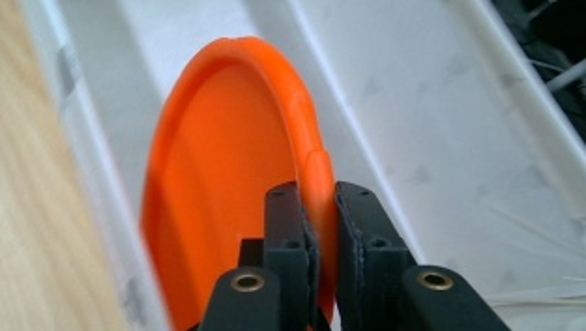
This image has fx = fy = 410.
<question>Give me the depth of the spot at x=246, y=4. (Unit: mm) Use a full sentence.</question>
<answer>The distance from the camera to the spot at x=246, y=4 comes out to 456 millimeters.</answer>
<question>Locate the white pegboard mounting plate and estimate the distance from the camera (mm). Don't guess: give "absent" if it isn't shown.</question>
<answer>absent</answer>
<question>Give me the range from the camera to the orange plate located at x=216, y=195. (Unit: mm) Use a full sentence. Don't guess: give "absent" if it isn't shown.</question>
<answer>The orange plate located at x=216, y=195 sits 208 millimeters from the camera.</answer>
